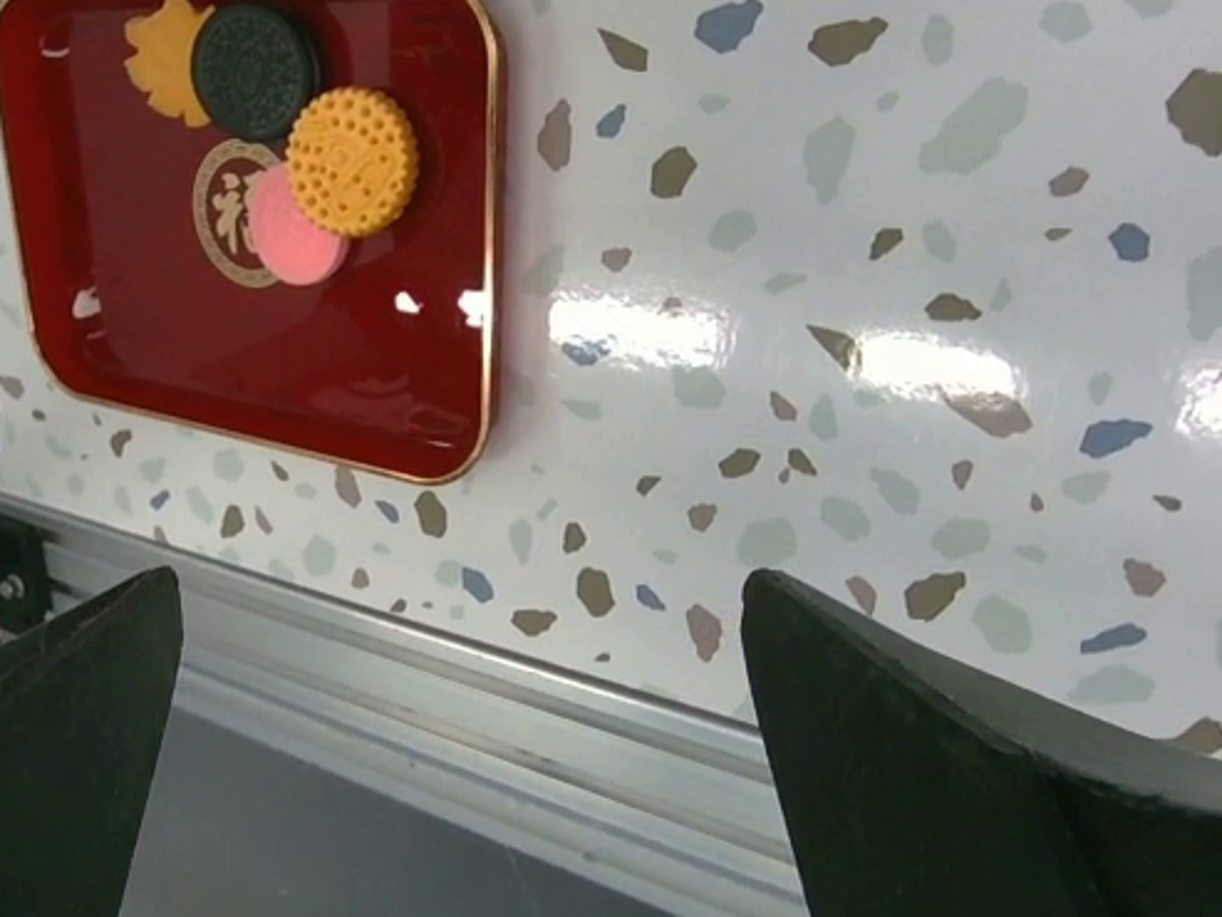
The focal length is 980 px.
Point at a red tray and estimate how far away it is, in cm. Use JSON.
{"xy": [368, 368], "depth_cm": 36.8}
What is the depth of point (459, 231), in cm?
32.8
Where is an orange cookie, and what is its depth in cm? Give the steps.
Pixel: (353, 140)
Edges: (353, 87), (353, 236)
Apparent size = 236 - 87 = 149 px
Actual size: about 4.7 cm
Depth = focal length * actual size / apparent size = 980 * 4.7 / 149 = 30.9 cm
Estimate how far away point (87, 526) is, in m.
0.49
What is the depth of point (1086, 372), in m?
0.25
